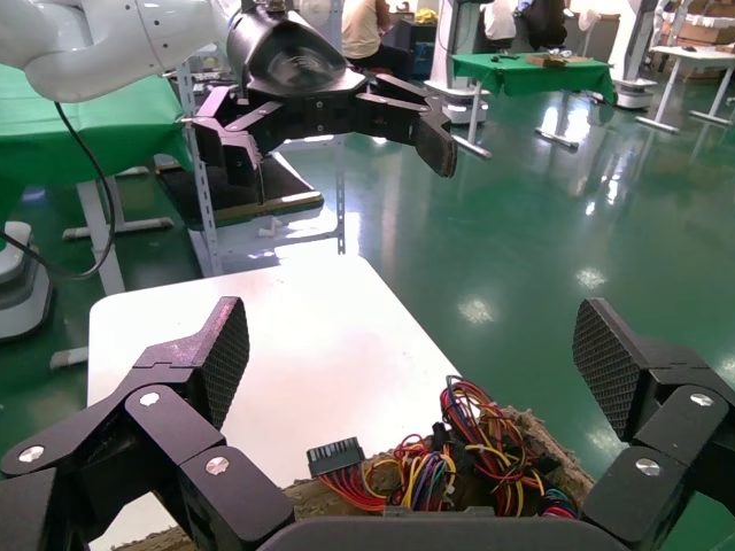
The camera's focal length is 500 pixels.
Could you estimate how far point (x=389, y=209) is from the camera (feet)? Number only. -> 10.2
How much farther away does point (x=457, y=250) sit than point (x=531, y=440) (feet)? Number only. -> 7.4
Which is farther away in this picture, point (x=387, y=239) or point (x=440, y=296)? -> point (x=387, y=239)
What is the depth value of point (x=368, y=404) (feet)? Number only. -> 2.7
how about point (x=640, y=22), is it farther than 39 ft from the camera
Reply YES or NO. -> NO
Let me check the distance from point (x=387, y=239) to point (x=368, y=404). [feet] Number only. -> 6.6
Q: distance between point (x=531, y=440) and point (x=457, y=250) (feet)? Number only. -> 7.6
